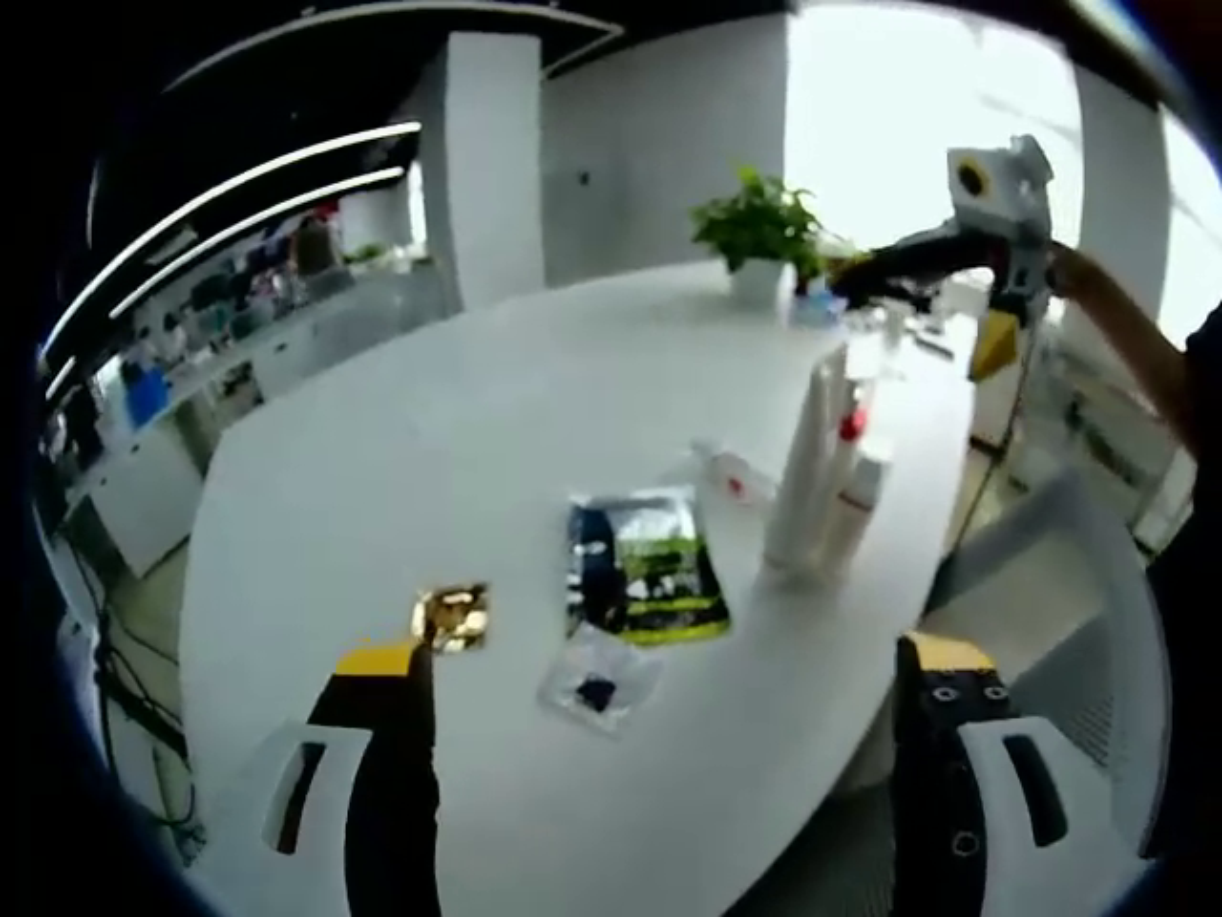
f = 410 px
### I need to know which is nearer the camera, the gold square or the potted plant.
The gold square.

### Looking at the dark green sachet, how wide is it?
117 millimetres.

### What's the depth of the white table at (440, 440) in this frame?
469 millimetres.

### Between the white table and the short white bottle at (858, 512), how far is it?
471 millimetres.

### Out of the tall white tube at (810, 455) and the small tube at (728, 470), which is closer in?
The tall white tube.

